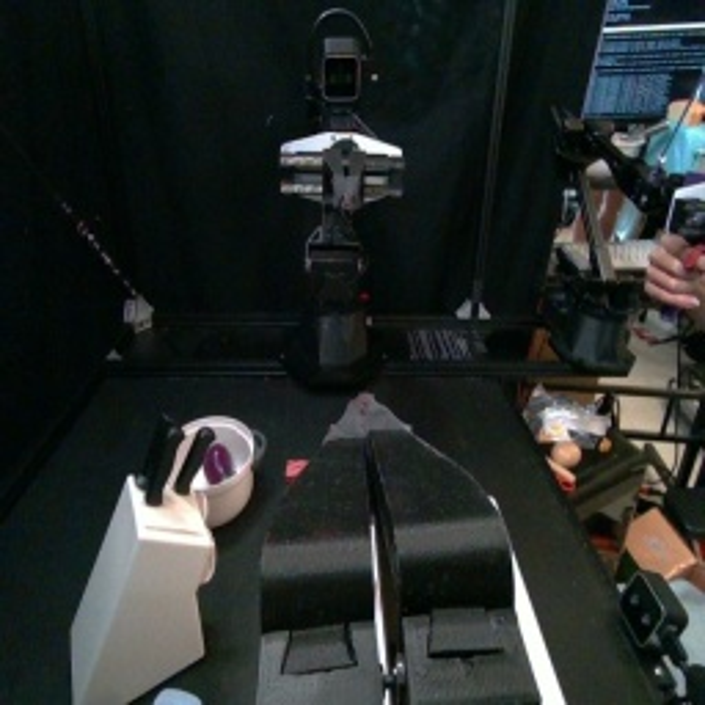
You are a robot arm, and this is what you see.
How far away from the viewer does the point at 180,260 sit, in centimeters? Roughly 84.0 centimetres from the viewpoint.
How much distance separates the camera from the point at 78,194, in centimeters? 67.7 centimetres from the camera.
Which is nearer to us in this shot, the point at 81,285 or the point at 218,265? The nearer one is the point at 81,285.
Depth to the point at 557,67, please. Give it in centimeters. That's 76.2 centimetres.
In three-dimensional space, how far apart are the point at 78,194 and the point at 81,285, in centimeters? Around 10.8 centimetres, point to point.
